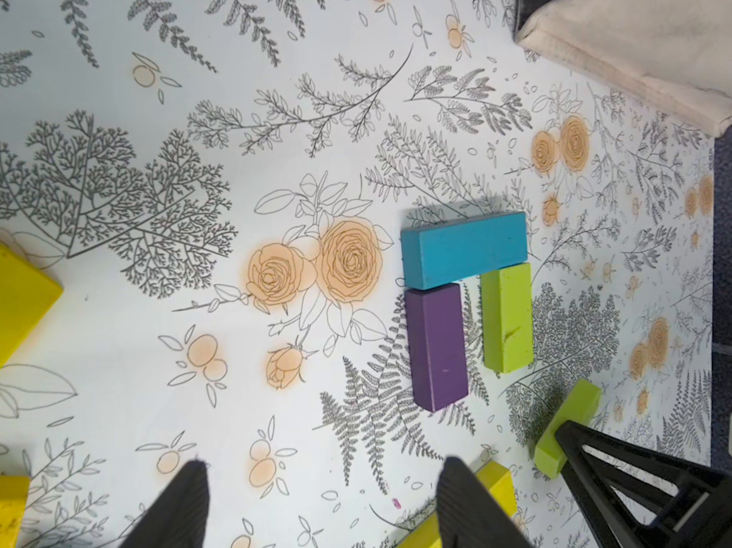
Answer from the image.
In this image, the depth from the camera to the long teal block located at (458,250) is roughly 22.2 centimetres.
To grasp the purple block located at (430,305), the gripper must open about 3.2 centimetres.
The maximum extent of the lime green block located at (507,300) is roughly 5.9 centimetres.
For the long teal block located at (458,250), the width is 2.9 centimetres.
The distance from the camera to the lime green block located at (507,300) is 24.5 centimetres.
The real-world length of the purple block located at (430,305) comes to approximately 6.0 centimetres.
